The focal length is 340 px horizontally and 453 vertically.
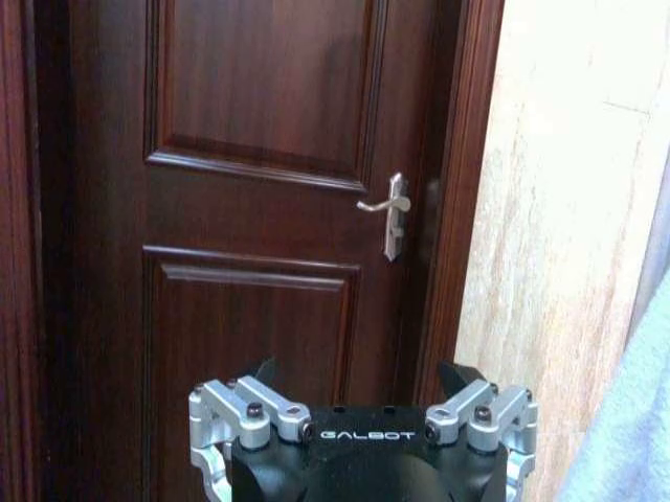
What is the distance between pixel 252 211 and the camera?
28.16 inches

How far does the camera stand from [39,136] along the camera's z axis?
549 mm

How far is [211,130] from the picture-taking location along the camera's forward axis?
67.6 centimetres

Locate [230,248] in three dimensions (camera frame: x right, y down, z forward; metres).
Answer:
(-0.229, -0.011, 0.717)

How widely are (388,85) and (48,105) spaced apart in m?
0.621

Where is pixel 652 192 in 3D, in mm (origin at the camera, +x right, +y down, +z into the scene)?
(758, -113, 821)

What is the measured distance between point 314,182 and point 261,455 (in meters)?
0.626

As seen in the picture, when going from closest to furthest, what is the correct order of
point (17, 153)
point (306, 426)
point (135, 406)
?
1. point (306, 426)
2. point (17, 153)
3. point (135, 406)

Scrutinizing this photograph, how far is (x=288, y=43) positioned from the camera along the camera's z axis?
0.682 m

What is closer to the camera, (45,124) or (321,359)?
(45,124)

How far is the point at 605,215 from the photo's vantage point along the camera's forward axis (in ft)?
2.627

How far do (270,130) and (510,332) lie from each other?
0.637m

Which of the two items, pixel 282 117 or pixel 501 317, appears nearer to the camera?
pixel 282 117

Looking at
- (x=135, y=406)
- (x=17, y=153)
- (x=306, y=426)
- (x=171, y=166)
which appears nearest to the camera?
(x=306, y=426)

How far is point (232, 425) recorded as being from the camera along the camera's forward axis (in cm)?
14.3

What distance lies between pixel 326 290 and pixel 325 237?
3.56 inches

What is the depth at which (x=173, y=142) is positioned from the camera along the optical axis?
665 mm

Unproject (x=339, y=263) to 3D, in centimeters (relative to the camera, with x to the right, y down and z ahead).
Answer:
(0.0, 1.3, 77.3)

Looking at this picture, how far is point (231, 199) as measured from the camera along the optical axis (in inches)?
27.66

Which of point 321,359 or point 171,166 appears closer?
point 171,166

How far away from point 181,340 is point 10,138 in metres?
0.380

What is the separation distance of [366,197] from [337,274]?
0.147 metres

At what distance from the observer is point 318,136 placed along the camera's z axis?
0.722 metres
